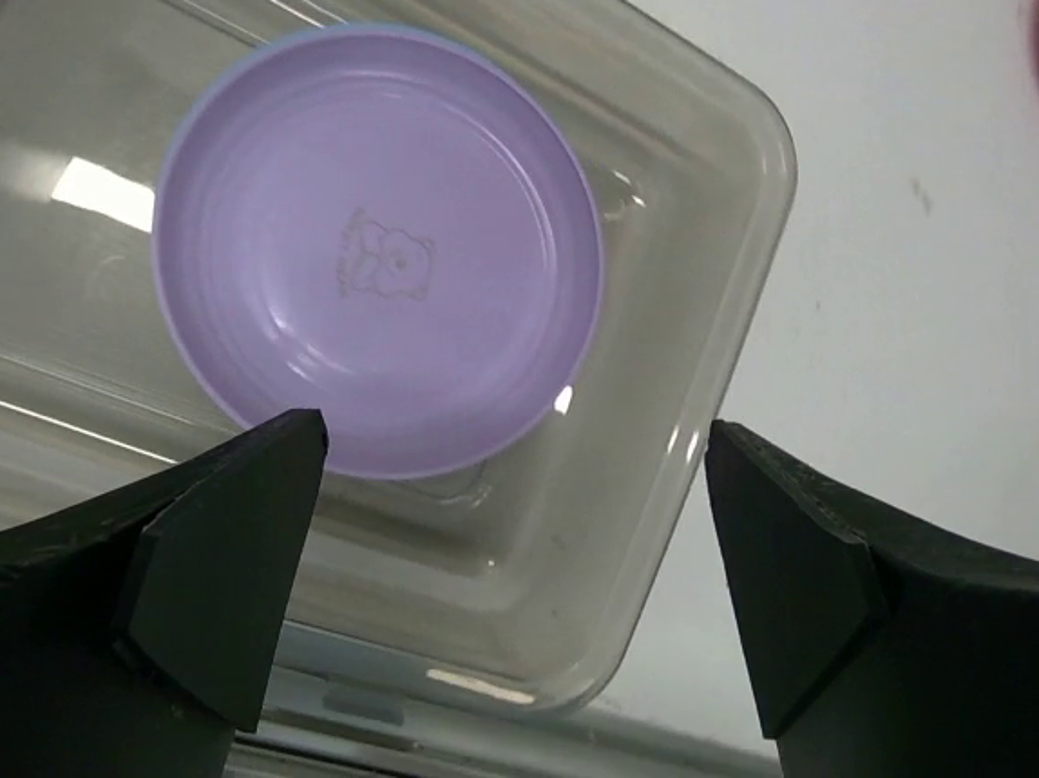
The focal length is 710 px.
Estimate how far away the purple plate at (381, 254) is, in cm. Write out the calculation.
Actual size ~ 19.5 cm
Opposite edges: (172, 146), (585, 352)
Size in pixels = sqrt((585 - 172)**2 + (352 - 146)**2) = 462 px
Depth = focal length * actual size / size in pixels = 710 * 19.5 / 462 = 30.0 cm
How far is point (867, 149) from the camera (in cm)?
46.8
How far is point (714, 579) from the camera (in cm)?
43.5
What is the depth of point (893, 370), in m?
0.478
